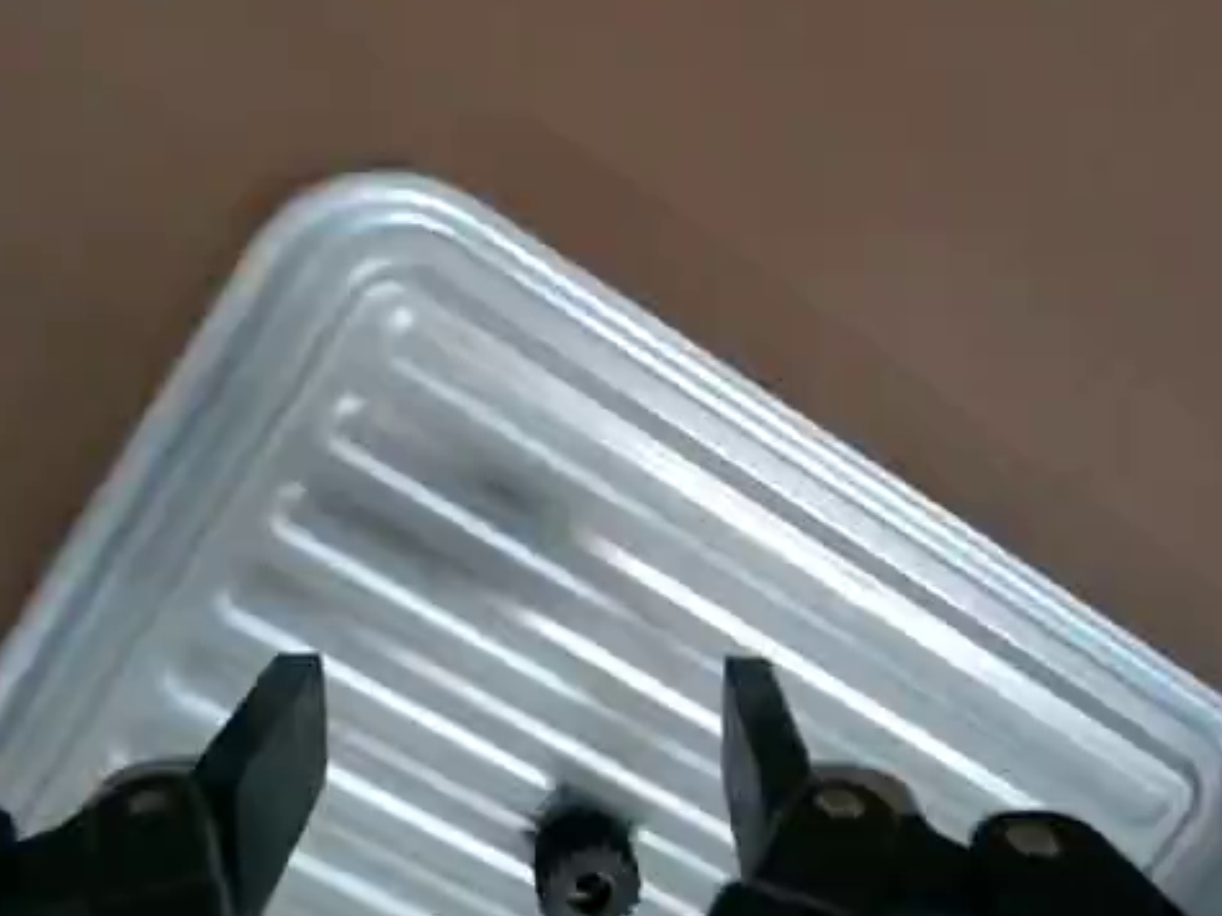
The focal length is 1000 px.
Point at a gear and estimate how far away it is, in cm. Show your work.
Location: (585, 865)
Edge pixels: (536, 872), (639, 872)
Span in pixels = 639 − 536 = 103 px
Physical span ≈ 2.1 cm
Depth = focal length × physical span / span in pixels = 1000 × 2.1 / 103 = 20.4 cm
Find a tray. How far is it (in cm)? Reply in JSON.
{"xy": [430, 461], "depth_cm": 19.6}
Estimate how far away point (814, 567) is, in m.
0.207
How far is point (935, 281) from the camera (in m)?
0.205
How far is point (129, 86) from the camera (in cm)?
18.5
